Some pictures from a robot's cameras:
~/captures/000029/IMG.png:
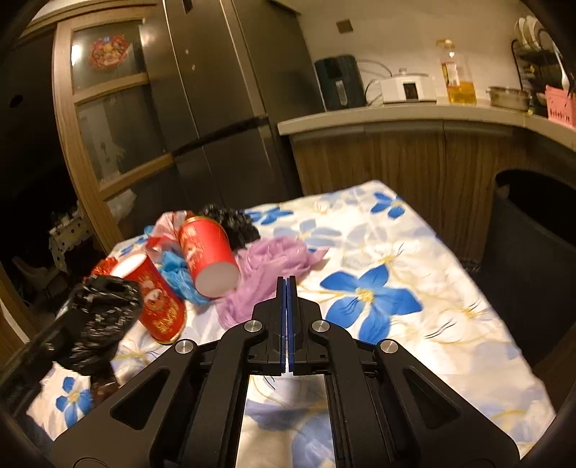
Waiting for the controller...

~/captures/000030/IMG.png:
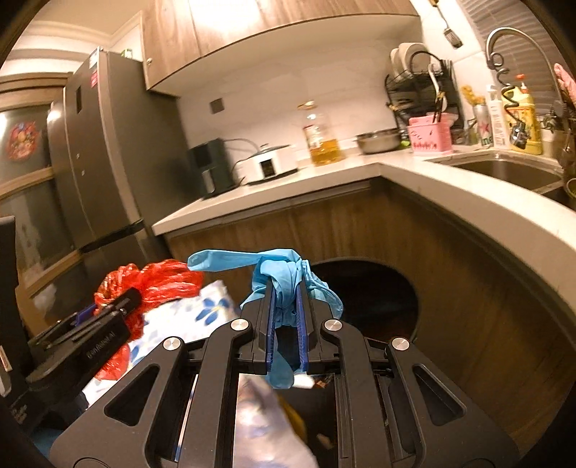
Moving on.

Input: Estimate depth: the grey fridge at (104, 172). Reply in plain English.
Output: It's roughly 27.0 in from the lens.
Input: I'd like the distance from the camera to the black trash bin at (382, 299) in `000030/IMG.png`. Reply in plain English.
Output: 12.1 in or so.
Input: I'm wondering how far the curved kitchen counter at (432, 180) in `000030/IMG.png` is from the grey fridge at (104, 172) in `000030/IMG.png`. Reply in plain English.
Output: About 44.1 in.
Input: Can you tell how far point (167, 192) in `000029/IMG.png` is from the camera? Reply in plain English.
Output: 49.6 in from the camera.
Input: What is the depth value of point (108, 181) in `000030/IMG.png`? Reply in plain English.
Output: Point (108, 181) in `000030/IMG.png` sits about 27.5 in away.
